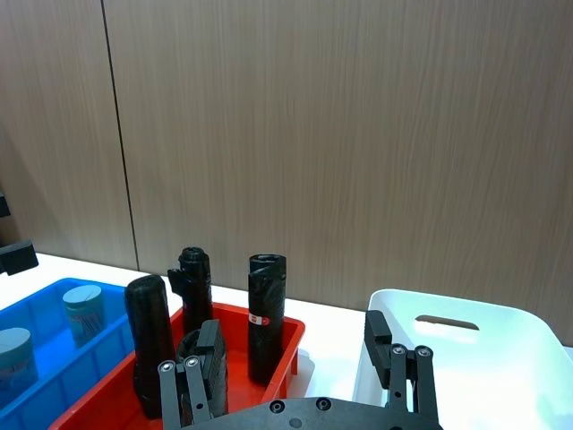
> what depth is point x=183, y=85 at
59.3 centimeters
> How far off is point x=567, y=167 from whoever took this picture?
46.2 centimeters
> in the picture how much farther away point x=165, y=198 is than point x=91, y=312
18.2 centimeters
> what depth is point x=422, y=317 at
58.8 centimeters
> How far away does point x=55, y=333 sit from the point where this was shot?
53.7 centimeters
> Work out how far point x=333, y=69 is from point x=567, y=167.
34.2 centimeters
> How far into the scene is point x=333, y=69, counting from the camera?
51.4 centimeters
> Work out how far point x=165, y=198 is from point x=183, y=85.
21.1 centimeters
